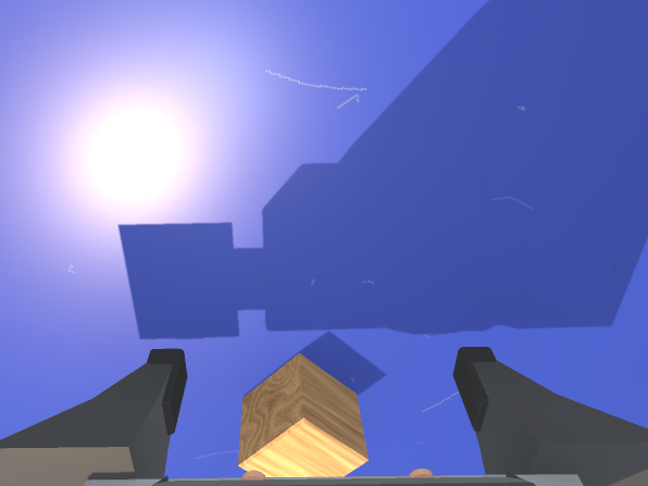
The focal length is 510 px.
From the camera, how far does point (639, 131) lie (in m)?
0.142

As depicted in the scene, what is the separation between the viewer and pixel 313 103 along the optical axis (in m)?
0.130

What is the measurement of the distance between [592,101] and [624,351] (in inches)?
3.76

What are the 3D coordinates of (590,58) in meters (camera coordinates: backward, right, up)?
(-0.131, 0.066, 0.046)

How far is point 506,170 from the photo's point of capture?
14.4 cm

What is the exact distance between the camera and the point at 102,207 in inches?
5.48

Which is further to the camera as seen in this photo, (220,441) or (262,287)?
(220,441)

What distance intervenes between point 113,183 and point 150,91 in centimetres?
2.8

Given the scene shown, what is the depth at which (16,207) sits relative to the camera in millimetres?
137

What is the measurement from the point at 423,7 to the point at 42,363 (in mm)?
157

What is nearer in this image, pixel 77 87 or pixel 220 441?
pixel 77 87

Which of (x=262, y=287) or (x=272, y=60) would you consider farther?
(x=262, y=287)

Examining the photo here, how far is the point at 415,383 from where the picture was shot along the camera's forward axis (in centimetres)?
18.4

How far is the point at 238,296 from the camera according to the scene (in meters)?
0.158

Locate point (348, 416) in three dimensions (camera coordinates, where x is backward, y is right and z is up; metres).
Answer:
(-0.168, 0.008, -0.057)

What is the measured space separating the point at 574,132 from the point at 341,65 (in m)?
0.066

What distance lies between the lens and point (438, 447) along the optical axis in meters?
0.203
